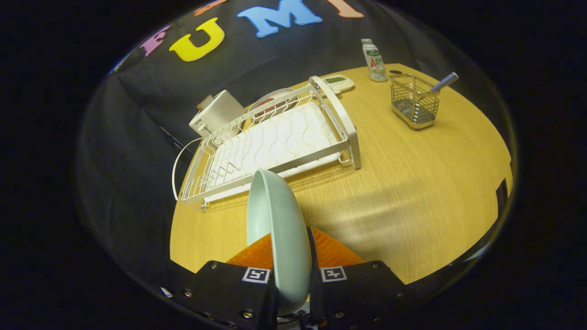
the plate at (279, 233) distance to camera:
0.087 m
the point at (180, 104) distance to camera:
0.583 m
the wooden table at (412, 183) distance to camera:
0.179 m
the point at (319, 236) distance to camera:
0.115 m
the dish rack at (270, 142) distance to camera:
0.375 m
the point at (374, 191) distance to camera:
0.204 m
